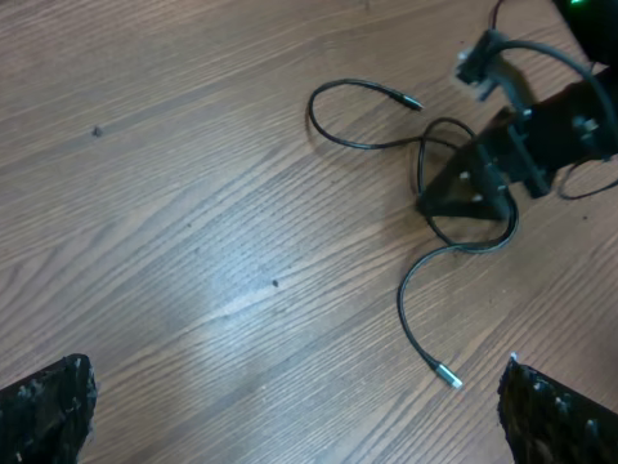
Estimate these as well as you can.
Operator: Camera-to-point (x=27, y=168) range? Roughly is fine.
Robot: ~38cm.
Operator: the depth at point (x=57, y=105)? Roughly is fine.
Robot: ~40cm.
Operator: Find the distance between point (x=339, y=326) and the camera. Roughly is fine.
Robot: ~42cm.
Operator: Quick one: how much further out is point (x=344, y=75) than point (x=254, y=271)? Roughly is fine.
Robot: ~8cm.
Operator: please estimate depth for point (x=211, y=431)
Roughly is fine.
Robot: ~37cm.
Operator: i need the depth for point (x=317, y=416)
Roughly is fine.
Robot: ~39cm.
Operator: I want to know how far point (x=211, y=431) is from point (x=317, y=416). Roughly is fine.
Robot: ~10cm.
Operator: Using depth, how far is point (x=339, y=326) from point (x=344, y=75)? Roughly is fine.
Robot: ~29cm.
